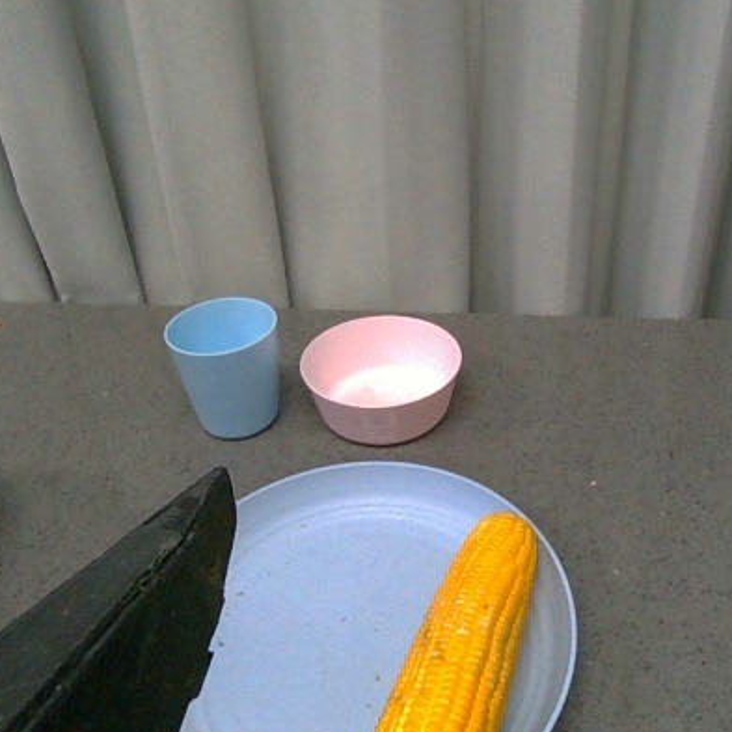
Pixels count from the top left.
Q: Quick one: lateral offset from the jaws to the yellow corn at (446,710) (mm)?
A: Left: 16 millimeters
Q: Report the yellow corn at (446,710)'s offset above or below the gripper's aim line in the gripper's own frame. (in mm)
A: Down: 232 millimeters
Q: Measured only along the gripper's pointing direction, how far away from the fingertips is the yellow corn at (446,710) (mm)?
A: About 113 millimeters
